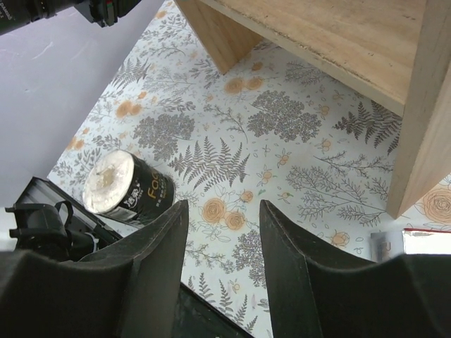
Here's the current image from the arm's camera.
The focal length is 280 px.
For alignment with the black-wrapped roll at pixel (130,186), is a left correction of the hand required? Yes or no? yes
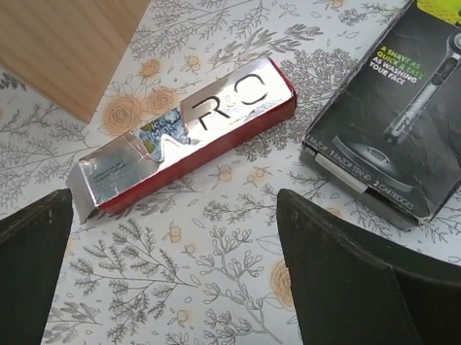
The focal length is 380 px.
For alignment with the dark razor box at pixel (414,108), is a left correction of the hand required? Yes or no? no
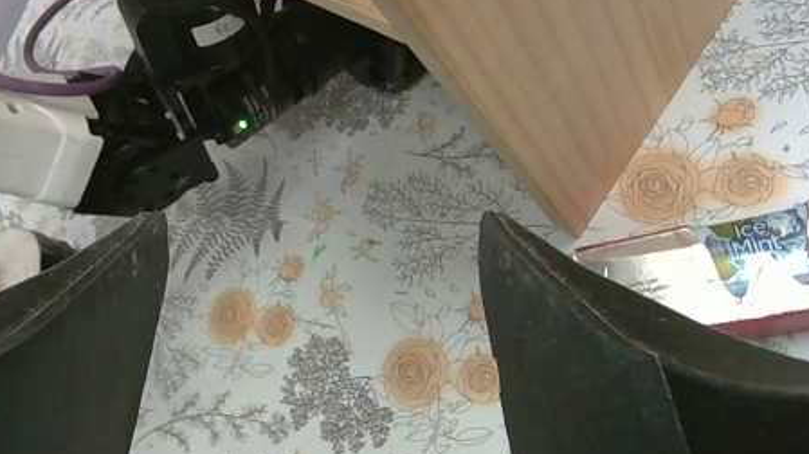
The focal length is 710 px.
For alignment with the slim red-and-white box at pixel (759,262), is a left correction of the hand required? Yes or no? no
